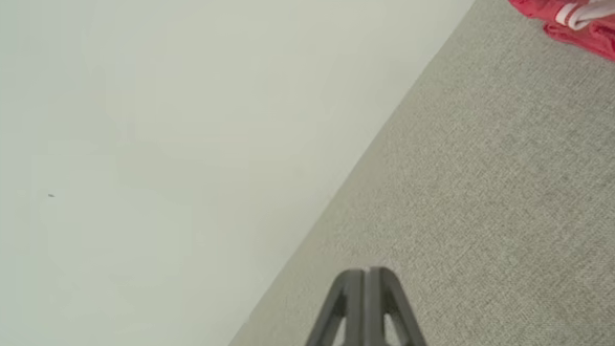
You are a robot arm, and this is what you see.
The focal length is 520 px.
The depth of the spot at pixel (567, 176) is 22.5 cm.
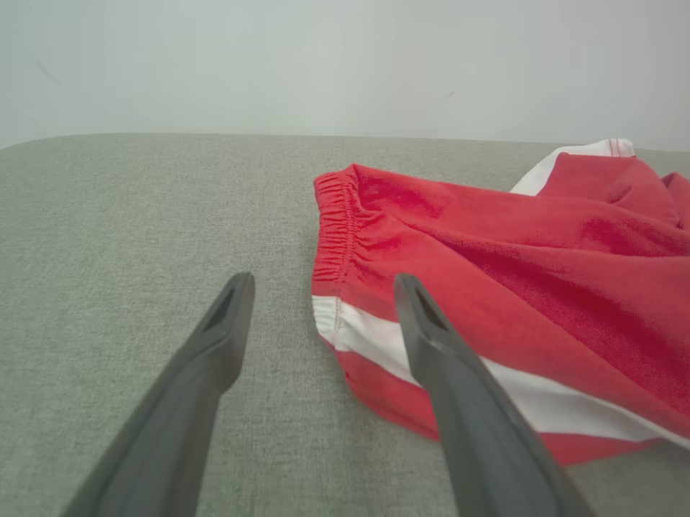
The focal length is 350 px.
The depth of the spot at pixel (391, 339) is 13.3 cm.
